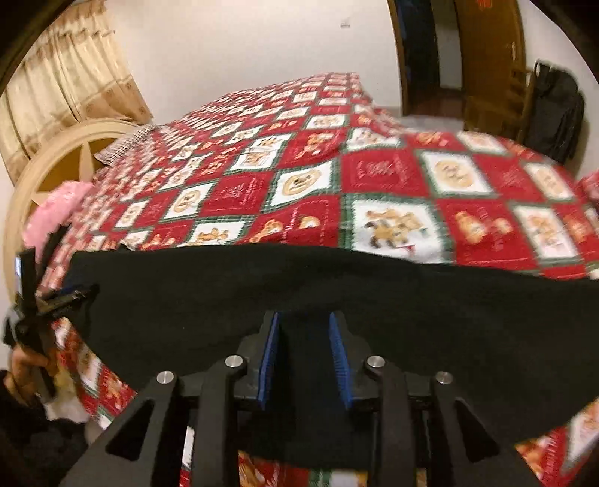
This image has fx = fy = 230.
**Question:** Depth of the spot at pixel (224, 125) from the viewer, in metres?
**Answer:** Depth: 0.593 m.

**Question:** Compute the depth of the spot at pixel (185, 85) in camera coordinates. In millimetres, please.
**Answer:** Approximately 1569 mm.

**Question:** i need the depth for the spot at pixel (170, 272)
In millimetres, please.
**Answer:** About 187 mm from the camera.

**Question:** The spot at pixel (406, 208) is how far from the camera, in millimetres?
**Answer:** 192 mm.

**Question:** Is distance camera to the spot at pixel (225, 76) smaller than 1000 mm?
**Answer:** no

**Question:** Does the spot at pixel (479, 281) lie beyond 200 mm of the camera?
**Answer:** no

